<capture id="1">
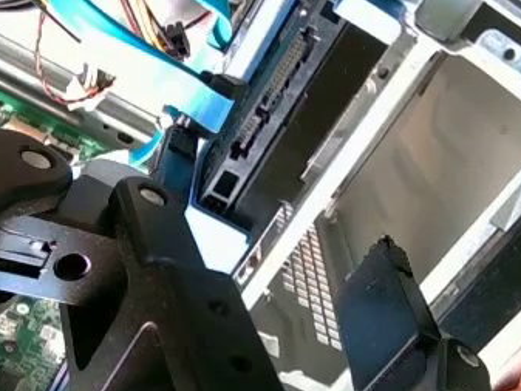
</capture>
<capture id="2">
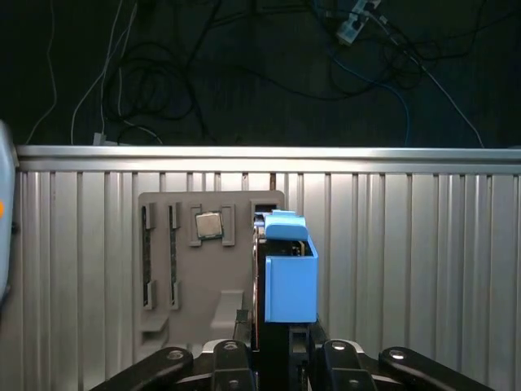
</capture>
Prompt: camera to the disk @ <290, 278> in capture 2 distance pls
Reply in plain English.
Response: It's about 11.8 cm away.

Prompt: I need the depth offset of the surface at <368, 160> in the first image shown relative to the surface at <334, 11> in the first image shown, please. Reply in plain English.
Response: It's 18.0 cm deeper.

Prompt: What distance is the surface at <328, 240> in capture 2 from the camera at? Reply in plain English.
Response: That's 46.9 cm.

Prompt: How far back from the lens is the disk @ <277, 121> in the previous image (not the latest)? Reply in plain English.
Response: Maybe 17.1 cm.

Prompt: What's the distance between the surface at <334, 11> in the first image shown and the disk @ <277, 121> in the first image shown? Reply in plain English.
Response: Somewhere around 3.3 cm.

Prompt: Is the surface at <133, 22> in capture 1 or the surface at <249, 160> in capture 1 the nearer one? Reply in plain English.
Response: The surface at <249, 160> in capture 1, I think.

